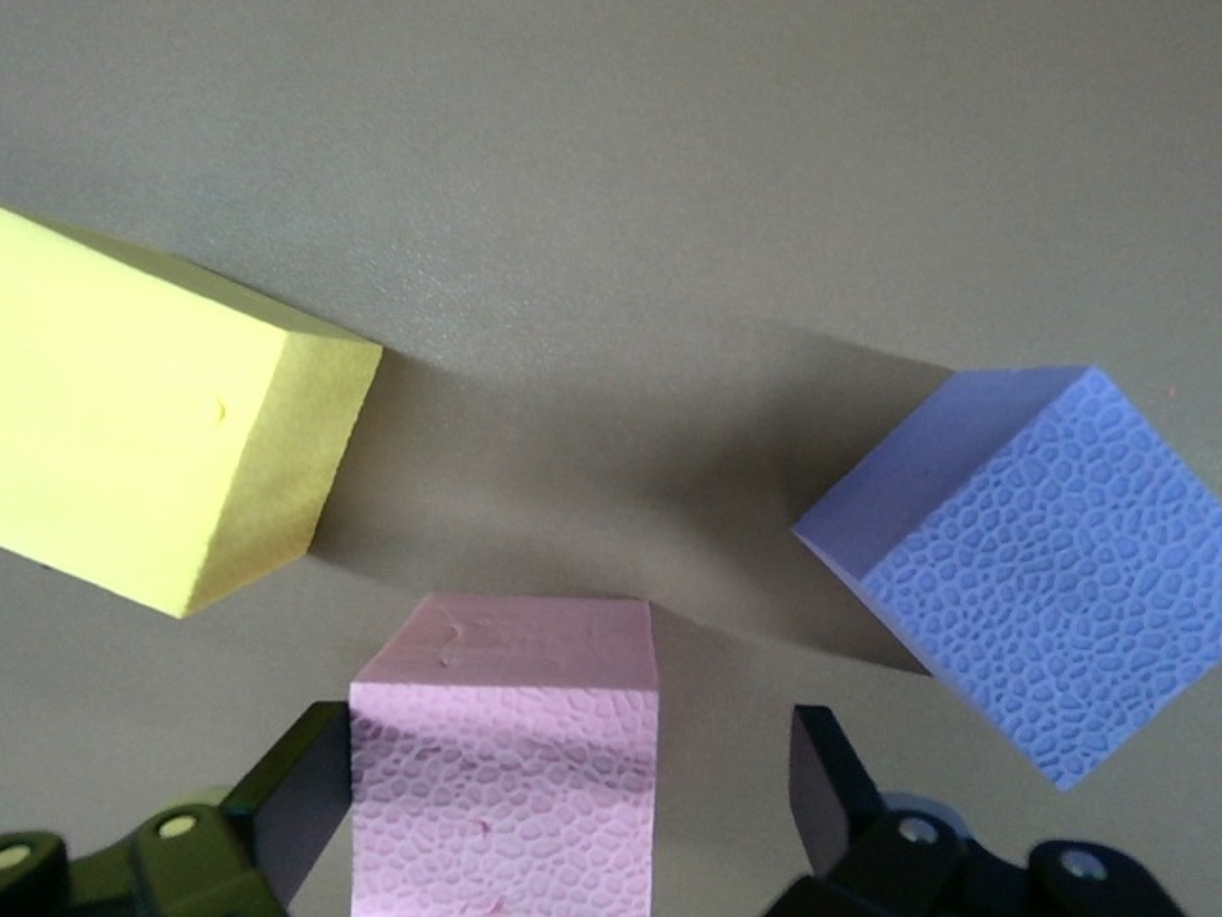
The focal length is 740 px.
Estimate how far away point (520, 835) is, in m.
0.142
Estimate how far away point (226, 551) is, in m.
0.148
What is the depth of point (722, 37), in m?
0.185
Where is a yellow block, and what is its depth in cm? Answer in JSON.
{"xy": [180, 409], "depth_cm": 13.6}
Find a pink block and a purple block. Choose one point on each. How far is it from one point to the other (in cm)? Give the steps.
Pink block: at (506, 711), depth ~ 14.0 cm
Purple block: at (1024, 530), depth ~ 13.9 cm
Gap across the image ~ 10.3 cm
Depth gap = 14.0 - 13.9 = 0.1 cm
Total distance = sqrt(gap across the image**2 + depth gap**2) = sqrt(10.3**2 + 0.1**2) = 10.3 cm
